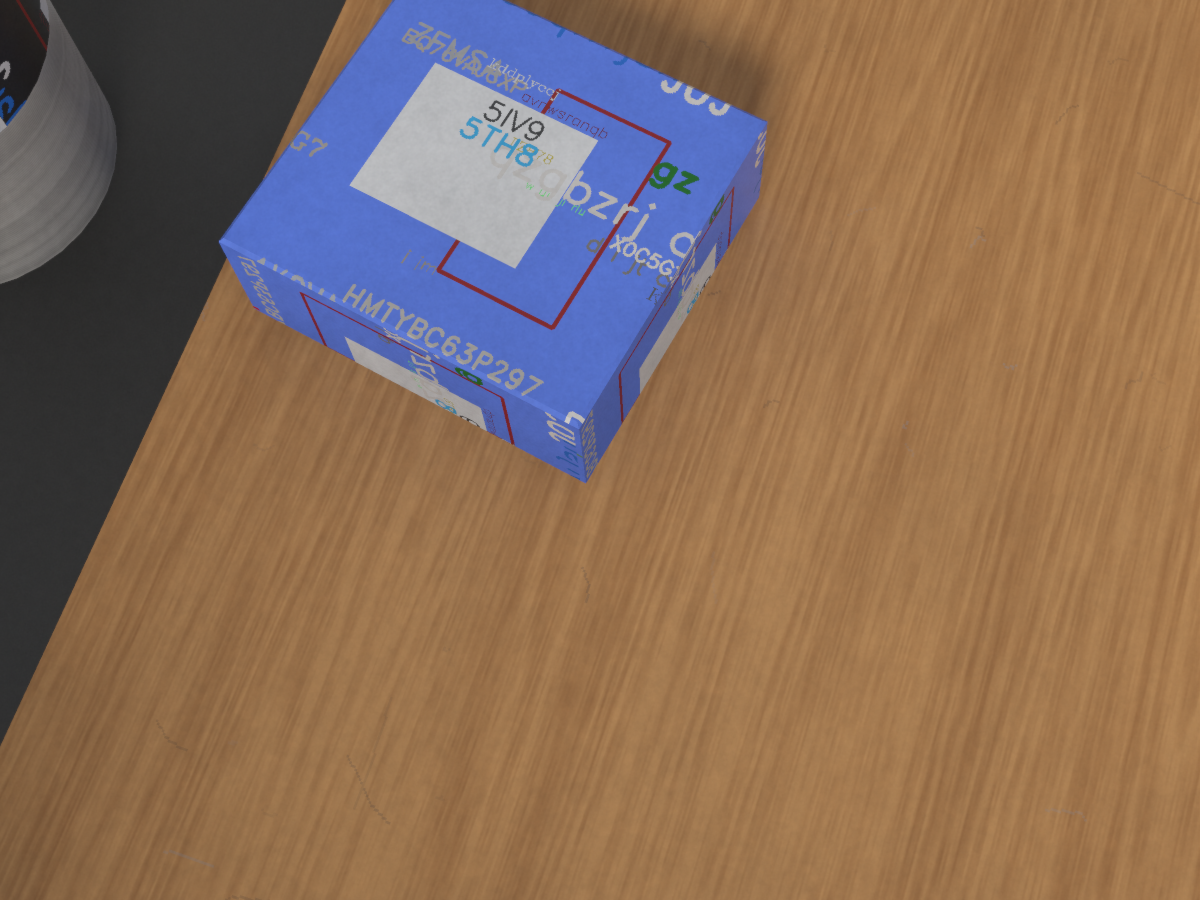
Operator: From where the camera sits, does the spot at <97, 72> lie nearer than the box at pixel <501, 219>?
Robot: Nope.
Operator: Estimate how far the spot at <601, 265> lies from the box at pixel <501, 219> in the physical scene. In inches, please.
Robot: About 0.8 in.
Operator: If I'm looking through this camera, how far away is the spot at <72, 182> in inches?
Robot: About 12.5 in.
